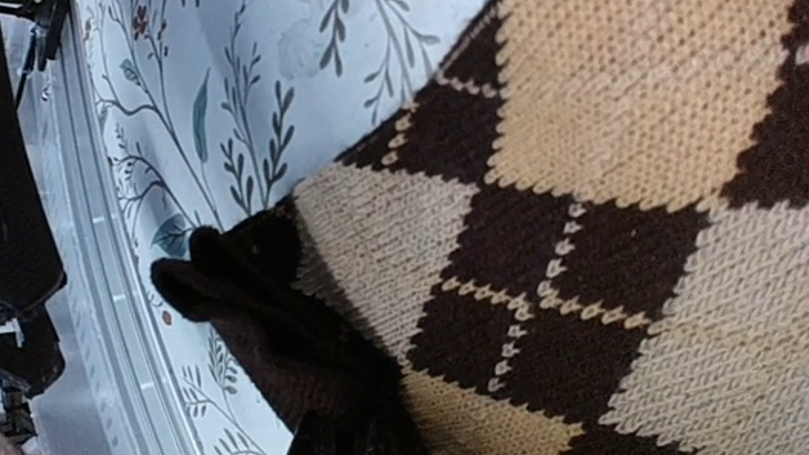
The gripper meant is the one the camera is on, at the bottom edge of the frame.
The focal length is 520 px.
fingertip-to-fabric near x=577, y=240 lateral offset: 2.9 cm right
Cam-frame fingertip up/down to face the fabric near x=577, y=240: Up
